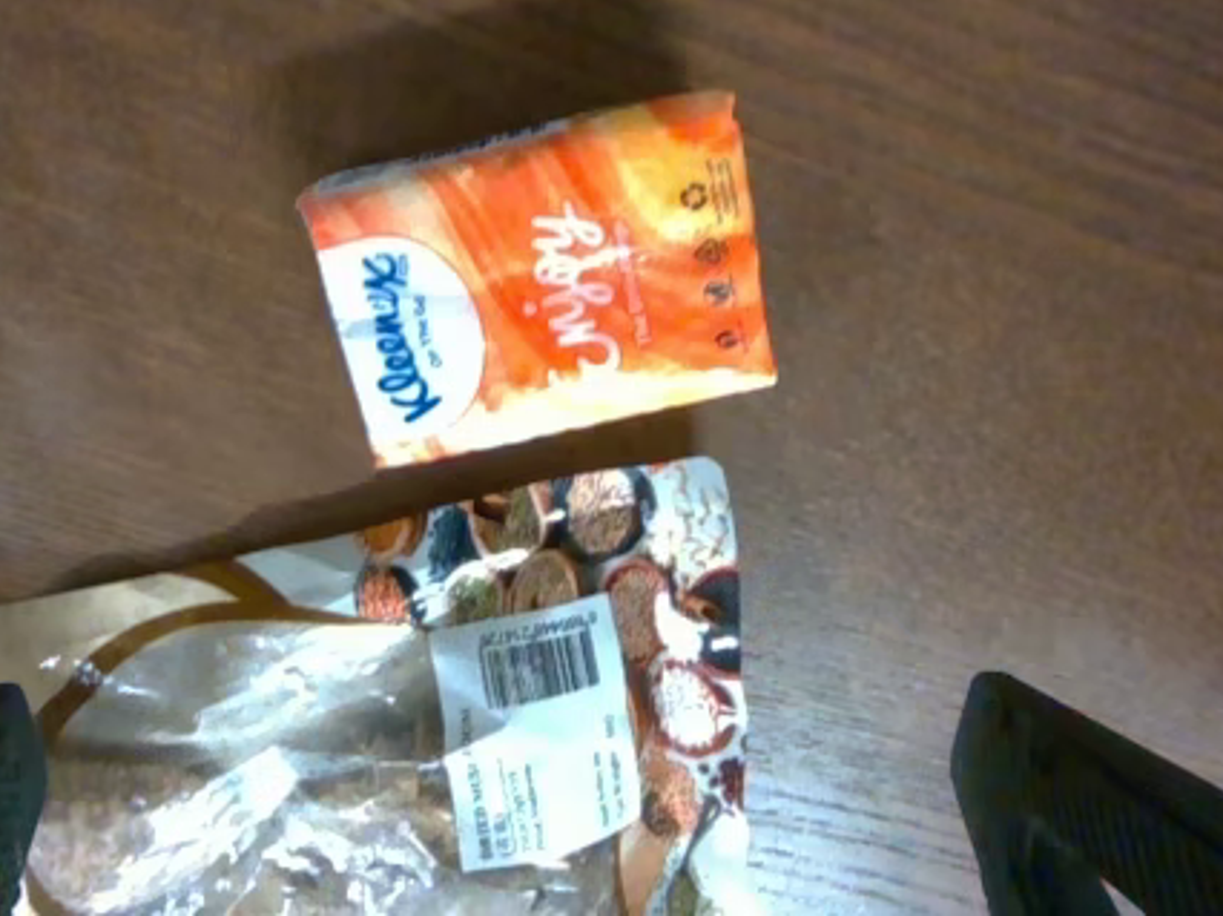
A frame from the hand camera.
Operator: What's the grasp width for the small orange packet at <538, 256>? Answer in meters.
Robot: 0.051
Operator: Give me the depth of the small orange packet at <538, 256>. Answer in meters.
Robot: 0.158
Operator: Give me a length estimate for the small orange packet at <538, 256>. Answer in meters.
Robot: 0.073
